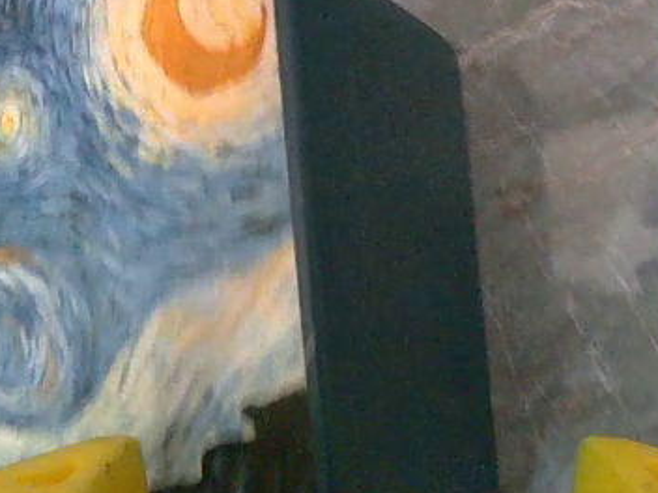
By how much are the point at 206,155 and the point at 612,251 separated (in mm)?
87

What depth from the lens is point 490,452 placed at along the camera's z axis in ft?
0.49

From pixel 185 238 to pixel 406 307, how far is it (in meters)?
0.04

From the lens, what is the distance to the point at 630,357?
140 mm

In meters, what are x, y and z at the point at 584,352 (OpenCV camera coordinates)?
(0.051, 0.021, 0.144)

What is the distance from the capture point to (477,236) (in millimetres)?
153

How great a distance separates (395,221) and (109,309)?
4.2 centimetres

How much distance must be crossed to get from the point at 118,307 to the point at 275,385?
1.00 inches

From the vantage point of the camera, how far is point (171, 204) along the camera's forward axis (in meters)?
0.09

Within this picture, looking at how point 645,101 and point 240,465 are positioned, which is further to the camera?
point 645,101

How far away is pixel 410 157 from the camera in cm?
11.8

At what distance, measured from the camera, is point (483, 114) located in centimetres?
15.1

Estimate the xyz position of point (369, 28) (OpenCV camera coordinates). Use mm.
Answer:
(6, -32, 107)

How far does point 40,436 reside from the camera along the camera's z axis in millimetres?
107

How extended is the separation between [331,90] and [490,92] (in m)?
0.07

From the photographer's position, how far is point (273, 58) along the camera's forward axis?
87 millimetres

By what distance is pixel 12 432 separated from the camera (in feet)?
0.36

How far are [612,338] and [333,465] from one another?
78 millimetres

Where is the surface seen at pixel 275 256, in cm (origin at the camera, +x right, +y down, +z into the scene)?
(-0.6, 0.1, 8.8)

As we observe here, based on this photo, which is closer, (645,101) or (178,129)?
(178,129)

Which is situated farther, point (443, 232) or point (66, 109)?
point (443, 232)
